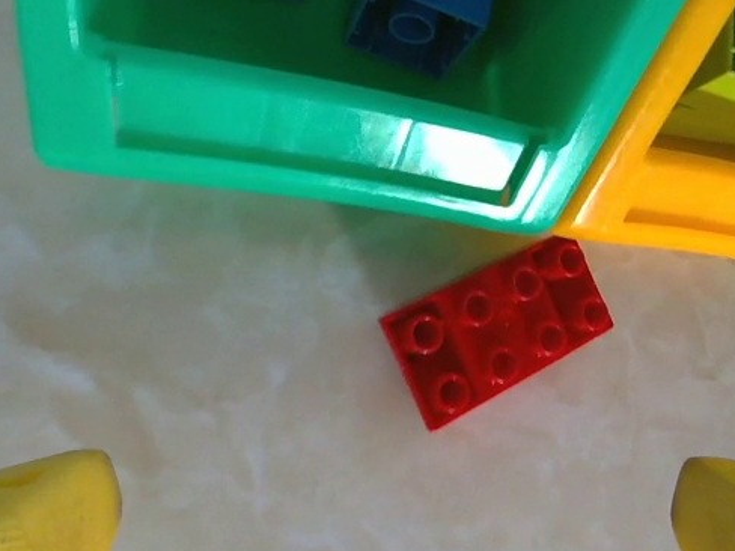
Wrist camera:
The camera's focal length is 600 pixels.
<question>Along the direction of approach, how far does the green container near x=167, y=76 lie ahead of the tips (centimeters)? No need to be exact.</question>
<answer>5 cm.</answer>
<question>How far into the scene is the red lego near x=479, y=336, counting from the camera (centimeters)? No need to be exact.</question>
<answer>16 cm.</answer>
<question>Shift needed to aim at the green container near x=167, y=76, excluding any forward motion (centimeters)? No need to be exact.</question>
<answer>Left: 4 cm, then up: 6 cm.</answer>
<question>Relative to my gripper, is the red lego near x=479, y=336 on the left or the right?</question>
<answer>Right.</answer>
